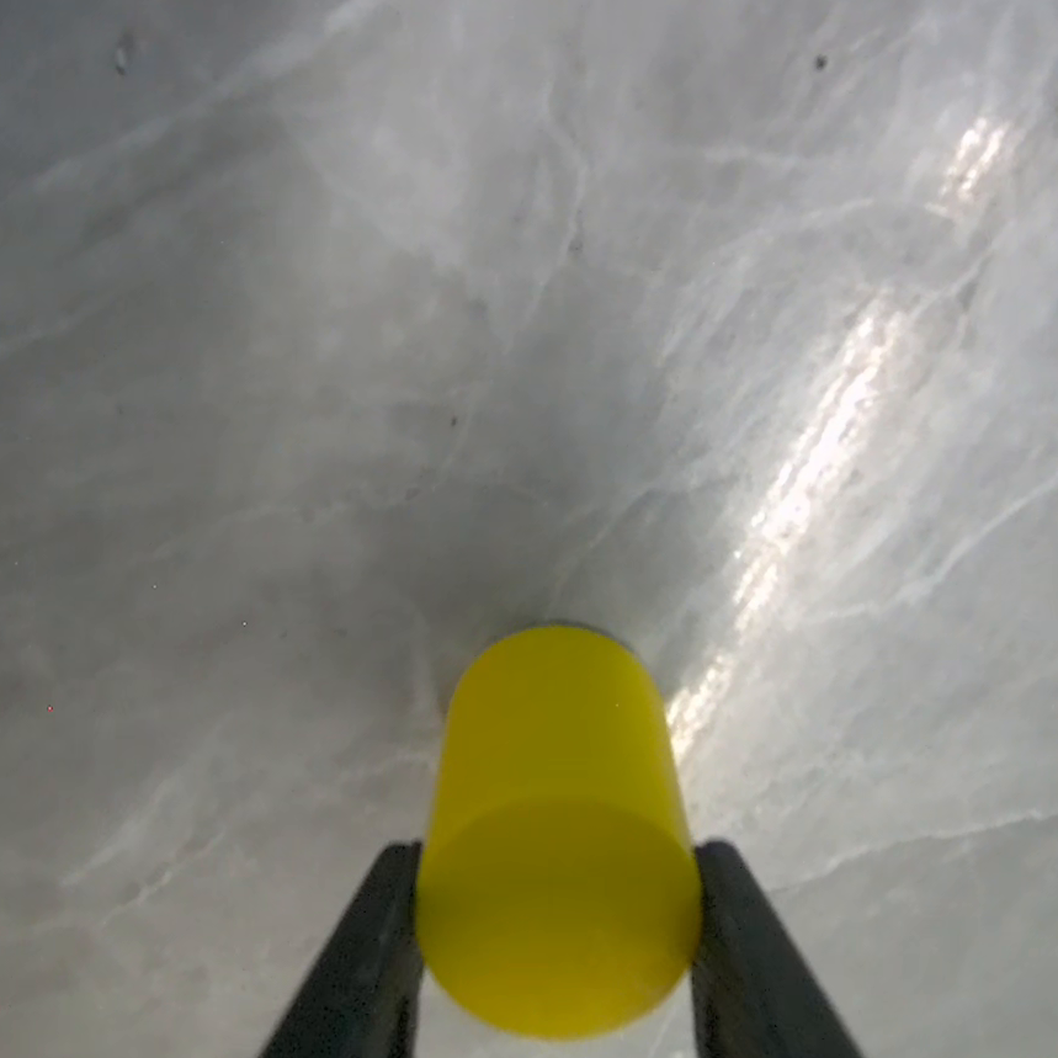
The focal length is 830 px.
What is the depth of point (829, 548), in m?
0.11
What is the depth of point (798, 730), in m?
0.12
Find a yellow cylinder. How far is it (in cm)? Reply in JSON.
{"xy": [558, 882], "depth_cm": 8.2}
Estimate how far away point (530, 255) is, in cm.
9.7
